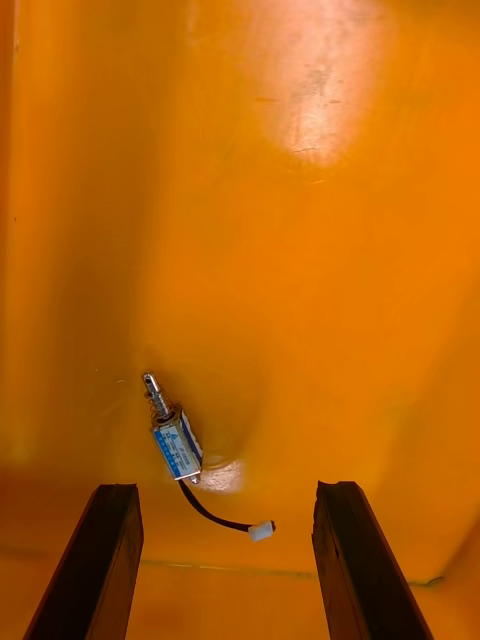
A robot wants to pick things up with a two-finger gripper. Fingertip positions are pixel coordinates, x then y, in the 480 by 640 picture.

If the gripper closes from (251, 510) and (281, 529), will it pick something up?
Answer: Yes

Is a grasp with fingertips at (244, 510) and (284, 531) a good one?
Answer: Yes

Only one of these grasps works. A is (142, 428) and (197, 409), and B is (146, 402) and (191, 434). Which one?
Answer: A

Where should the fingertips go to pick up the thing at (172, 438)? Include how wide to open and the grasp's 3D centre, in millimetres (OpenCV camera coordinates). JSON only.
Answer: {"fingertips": [[133, 432], [206, 406]], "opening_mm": 36, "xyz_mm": [-28, 50, 179]}

